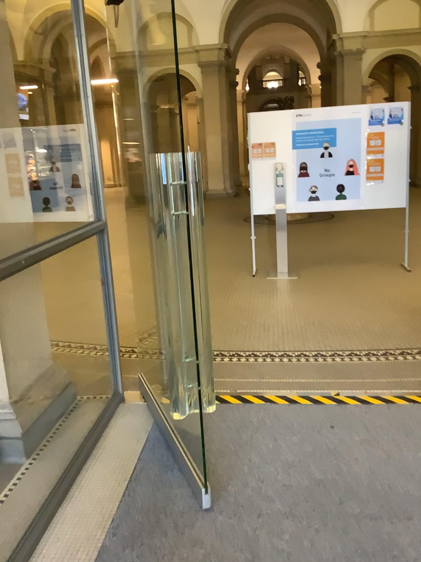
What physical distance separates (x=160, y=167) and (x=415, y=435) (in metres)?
1.92

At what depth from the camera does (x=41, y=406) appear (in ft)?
9.70

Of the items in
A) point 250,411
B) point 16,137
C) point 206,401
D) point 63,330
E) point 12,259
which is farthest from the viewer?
point 63,330

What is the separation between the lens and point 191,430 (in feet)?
8.92

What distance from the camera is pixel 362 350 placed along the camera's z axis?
12.7 ft

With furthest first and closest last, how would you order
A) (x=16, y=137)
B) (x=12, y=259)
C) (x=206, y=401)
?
(x=16, y=137)
(x=206, y=401)
(x=12, y=259)

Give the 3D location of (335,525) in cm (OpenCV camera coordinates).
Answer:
(51, 100, 214)

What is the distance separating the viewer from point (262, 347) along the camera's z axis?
4.03m

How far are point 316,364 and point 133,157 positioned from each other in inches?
74.6

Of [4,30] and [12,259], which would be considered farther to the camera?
[4,30]

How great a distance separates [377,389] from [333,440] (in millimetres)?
663

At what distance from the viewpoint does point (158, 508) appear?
2.30m

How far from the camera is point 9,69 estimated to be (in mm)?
2715

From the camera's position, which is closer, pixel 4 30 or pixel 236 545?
pixel 236 545

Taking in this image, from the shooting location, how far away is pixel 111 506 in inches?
91.9

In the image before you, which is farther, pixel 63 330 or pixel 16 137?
pixel 63 330

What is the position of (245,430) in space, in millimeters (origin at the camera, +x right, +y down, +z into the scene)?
(195, 824, 2885)

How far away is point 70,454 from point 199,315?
117 centimetres

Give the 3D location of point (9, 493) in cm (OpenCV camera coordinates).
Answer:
(-94, 100, 247)

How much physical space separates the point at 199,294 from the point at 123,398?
1.41 m

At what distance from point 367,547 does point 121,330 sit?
1959mm

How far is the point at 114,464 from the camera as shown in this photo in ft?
8.65

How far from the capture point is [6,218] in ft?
9.15
